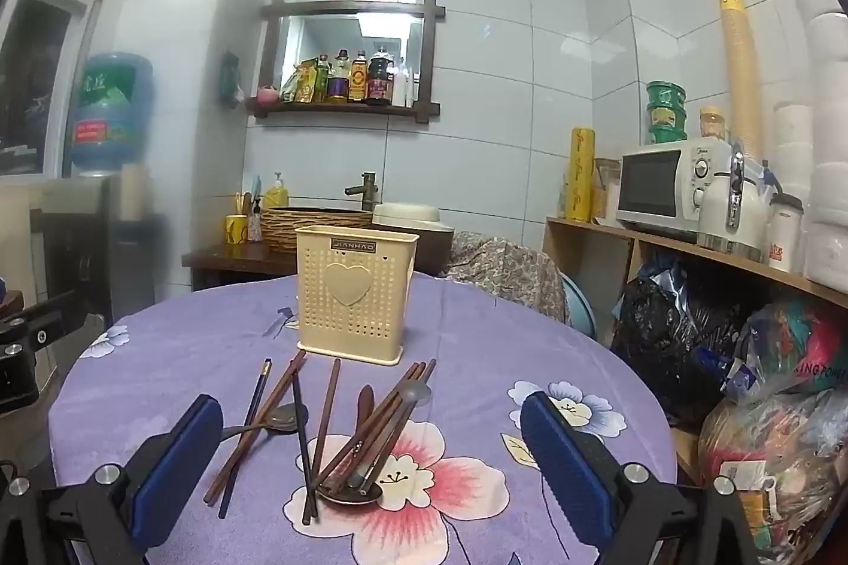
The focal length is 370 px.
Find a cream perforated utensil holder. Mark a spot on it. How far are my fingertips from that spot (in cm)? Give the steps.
Where the fingertips would meet: at (374, 392), depth ≈ 12.9 cm
Cream perforated utensil holder: at (352, 272), depth ≈ 42.0 cm
Forward = object depth − fingertip depth = 42.0 − 12.9 = 29.1 cm
Right of the fingertips ≈ -2.2 cm
Down from the fingertips ≈ -5.7 cm
Distance = √(forward² + right² + down²) = √(29.1² + (-2.2)² + (-5.7)²) = 29.7 cm
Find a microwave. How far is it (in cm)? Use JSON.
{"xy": [665, 180], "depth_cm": 72.4}
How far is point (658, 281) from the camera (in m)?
0.671
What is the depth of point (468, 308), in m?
0.669
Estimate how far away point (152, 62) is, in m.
0.940
